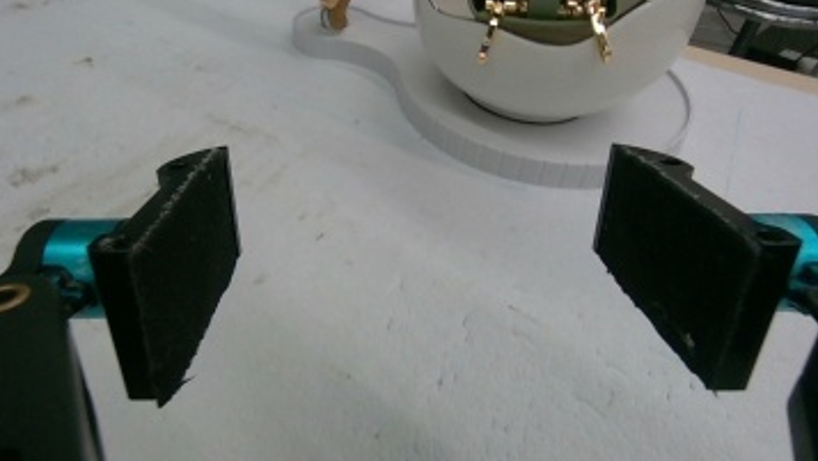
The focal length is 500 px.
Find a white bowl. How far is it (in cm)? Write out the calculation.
Location: (544, 83)
Edge pixels: (418, 25), (693, 25)
Size in the image = 693 - 418 = 275 px
Real size ≈ 12.0 cm
Depth = focal length × real size / size in the image = 500 × 12.0 / 275 = 21.8 cm
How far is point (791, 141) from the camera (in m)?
0.279
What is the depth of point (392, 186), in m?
0.239
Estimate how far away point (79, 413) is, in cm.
5.0
